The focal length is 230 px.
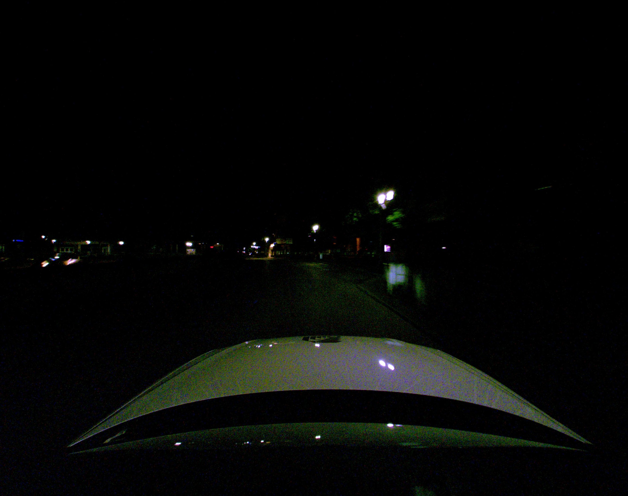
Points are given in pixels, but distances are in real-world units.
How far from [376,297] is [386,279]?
7.80 ft

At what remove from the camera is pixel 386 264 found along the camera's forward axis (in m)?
9.28

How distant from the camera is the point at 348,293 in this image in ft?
26.3

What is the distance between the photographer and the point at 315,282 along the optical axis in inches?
432

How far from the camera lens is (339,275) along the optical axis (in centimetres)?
1347

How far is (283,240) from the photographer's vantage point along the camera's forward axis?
5268cm

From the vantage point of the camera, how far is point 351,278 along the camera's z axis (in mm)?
11960

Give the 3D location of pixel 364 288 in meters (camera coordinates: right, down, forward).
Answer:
(1.66, 1.48, 8.51)

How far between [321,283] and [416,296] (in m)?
4.61

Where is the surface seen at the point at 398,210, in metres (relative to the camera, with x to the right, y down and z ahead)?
(6.27, -2.83, 18.46)

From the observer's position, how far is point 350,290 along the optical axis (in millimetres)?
8733

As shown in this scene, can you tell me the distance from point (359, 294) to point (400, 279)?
2.44 m

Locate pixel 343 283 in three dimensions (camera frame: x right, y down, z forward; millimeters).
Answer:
(1092, 1596, 10371)

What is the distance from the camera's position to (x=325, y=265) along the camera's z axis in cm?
2264

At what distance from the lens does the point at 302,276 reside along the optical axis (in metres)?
13.1
